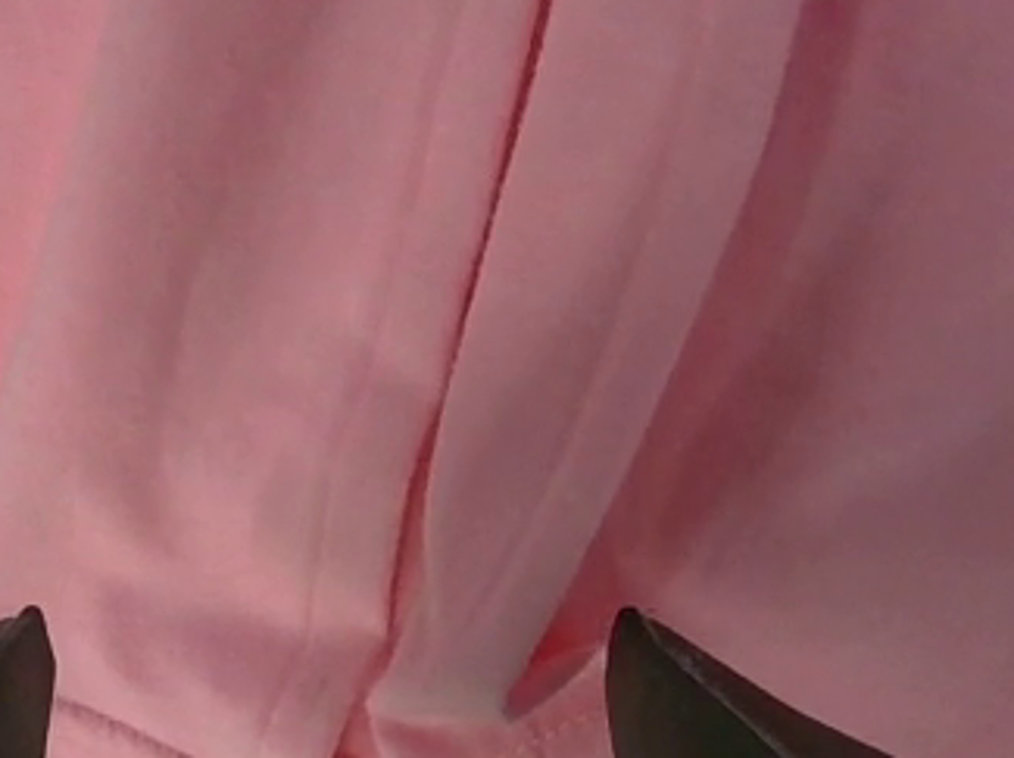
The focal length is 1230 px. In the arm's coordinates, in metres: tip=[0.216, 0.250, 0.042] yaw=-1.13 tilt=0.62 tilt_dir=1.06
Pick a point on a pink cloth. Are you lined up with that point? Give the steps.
Pink cloth: at (488, 188)
Where the gripper would land if it went straight down: (391, 573)
Error right in the image ≈ 0.011 m
Error up in the image ≈ 0.052 m
Image right, in the arm's axes = (cos(yaw), sin(yaw)) = (cos(-1.13), sin(-1.13)) = (0.427, -0.904)
Image up, in the arm's axes = (-sin(yaw), cos(yaw)) = (0.904, 0.427)
Move = error right · image right + error up · image up = 0.011 · (0.427, -0.904) + 0.052 · (0.904, 0.427) = (0.052, 0.012) m
Goal = tip + move = (0.216, 0.250) + (0.052, 0.012) = (0.268, 0.262) m
Distance to move = √(0.052² + 0.012²) = 0.053 m
Lined up (within 0.02 m)? 0.053 ≥ 0.02, so no
